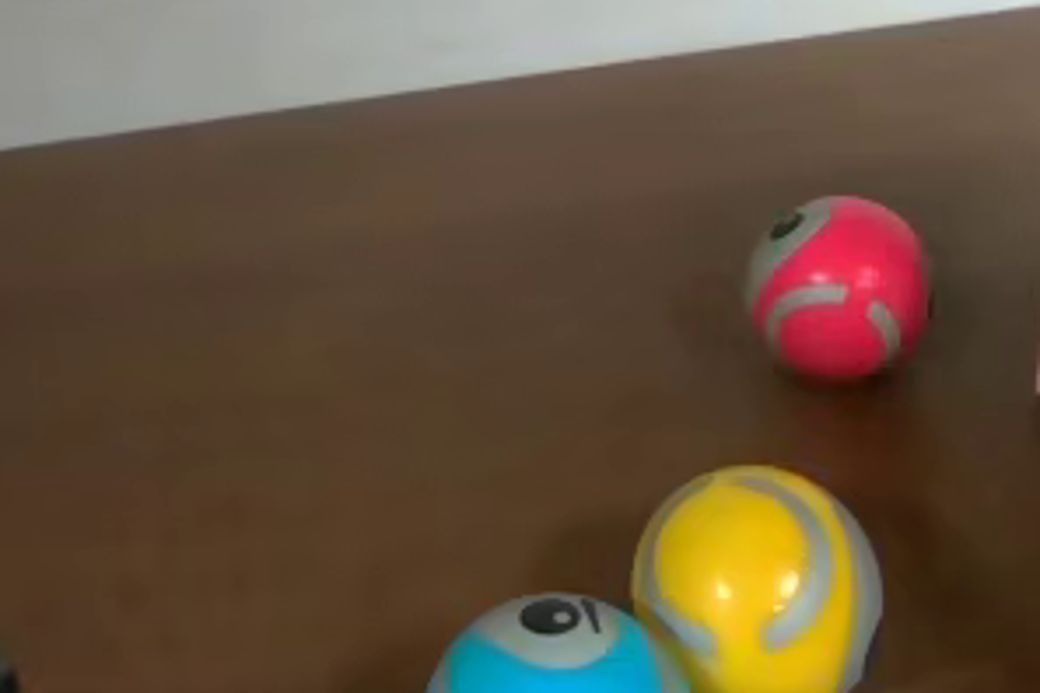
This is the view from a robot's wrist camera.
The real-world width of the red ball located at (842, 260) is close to 0.057 metres.
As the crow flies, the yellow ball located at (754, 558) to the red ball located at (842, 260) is 0.126 metres.
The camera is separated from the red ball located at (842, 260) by 0.350 metres.
